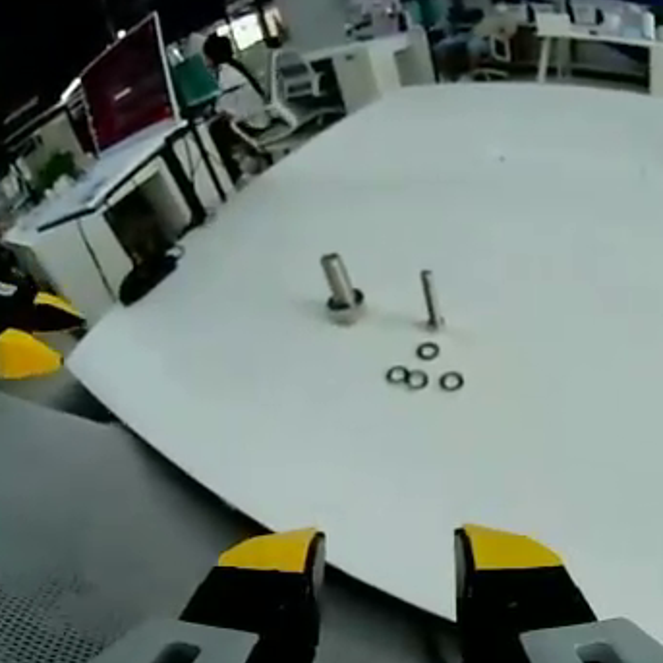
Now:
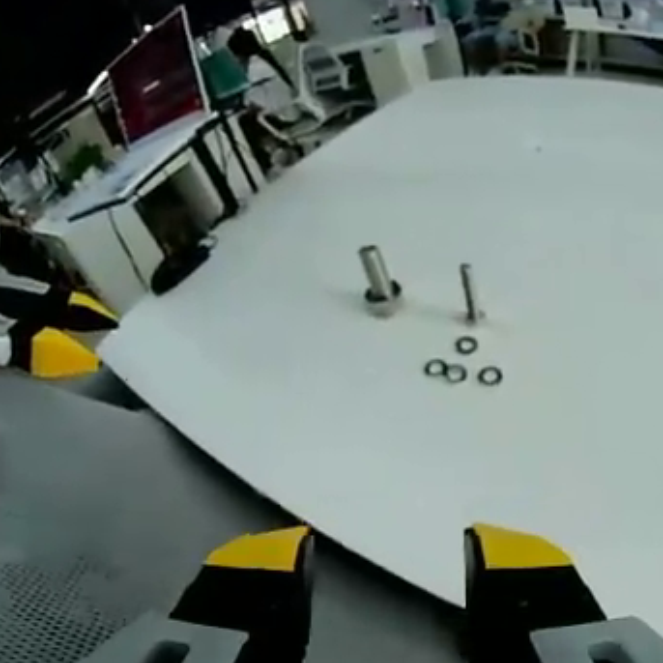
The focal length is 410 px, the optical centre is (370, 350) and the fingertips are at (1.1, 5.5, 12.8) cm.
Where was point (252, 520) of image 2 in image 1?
[223, 533]
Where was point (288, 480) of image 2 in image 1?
[257, 492]
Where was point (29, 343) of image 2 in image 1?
out of view
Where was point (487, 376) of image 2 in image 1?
[448, 382]
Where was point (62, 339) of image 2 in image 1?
[26, 339]
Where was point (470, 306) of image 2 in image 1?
[431, 312]
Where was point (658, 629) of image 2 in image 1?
[647, 630]
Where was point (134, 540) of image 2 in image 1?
[105, 554]
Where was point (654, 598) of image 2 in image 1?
[637, 600]
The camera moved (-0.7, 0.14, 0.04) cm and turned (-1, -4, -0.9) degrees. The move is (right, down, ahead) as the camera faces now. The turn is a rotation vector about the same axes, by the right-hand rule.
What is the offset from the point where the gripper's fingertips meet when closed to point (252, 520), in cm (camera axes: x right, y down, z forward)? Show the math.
Match in image 1: (223, 533)
Lens distortion: too large to triangulate
Depth ≈ 29.4 cm
Right of the camera ≈ -9.4 cm
Down from the camera ≈ 13.5 cm
Offset = (right, down, depth) - fingertips = (-9.4, 13.5, 29.4) - (1.1, 5.5, 12.8) = (-10.5, 8.0, 16.6) cm
Is that point where the fingertips would close? no
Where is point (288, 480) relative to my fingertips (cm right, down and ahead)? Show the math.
Match in image 1: (257, 492)
Lens distortion: small
Without the rotation = (257, 492) rotated by (1, 4, 0.9) degrees = (286, 480)
Disparity in x = 286 - 288 = -2 px, too small to triangulate
Depth ≈ 29.8 cm
Right of the camera ≈ -6.3 cm
Down from the camera ≈ 9.9 cm
Offset = (right, down, depth) - fingertips = (-6.3, 9.9, 29.8) - (1.1, 5.5, 12.8) = (-7.4, 4.4, 17.0) cm
Is that point where the fingertips would close? no
